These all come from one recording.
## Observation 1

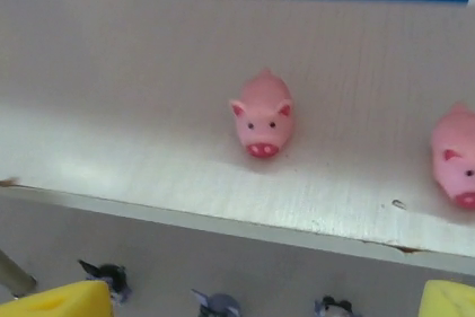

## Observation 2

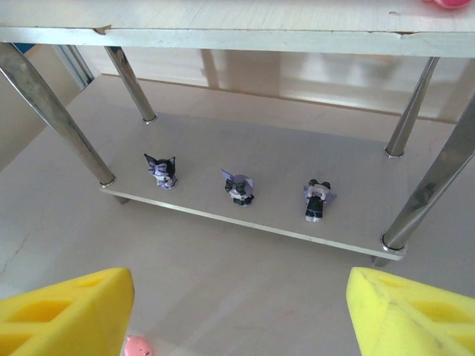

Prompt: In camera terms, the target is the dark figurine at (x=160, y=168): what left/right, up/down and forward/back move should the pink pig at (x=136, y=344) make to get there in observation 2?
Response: 21mm right, 239mm up, 52mm forward.

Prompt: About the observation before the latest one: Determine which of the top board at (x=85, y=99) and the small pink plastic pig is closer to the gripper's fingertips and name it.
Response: The small pink plastic pig.

